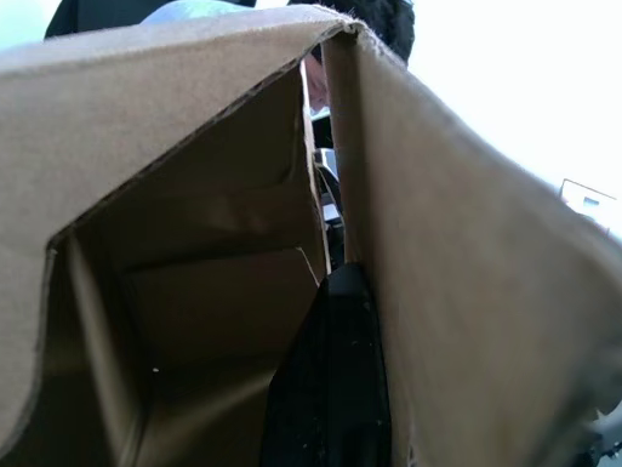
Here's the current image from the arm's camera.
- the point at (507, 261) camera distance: 4.7 cm
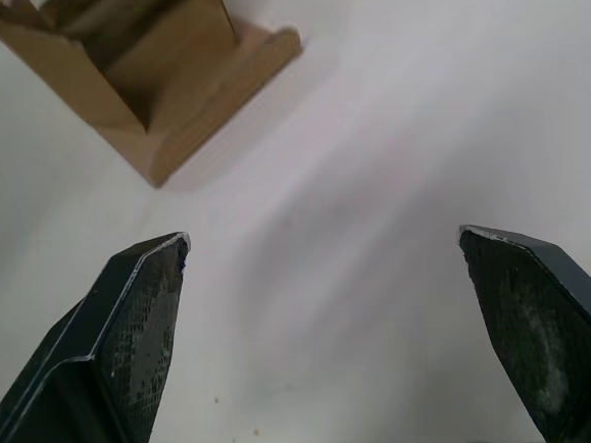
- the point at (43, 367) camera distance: 5.6 cm
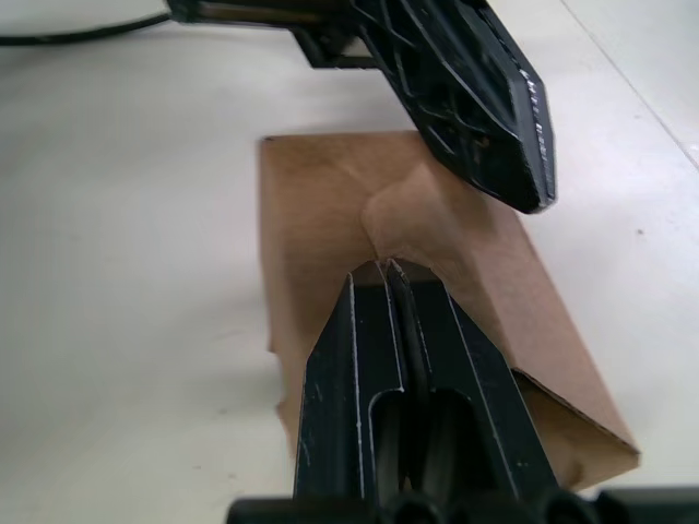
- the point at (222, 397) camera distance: 12.9 cm
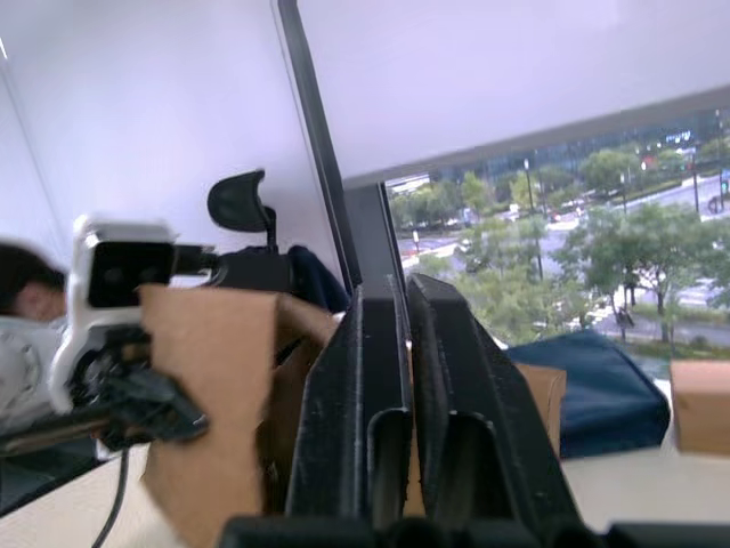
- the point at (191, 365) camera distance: 18.1 cm
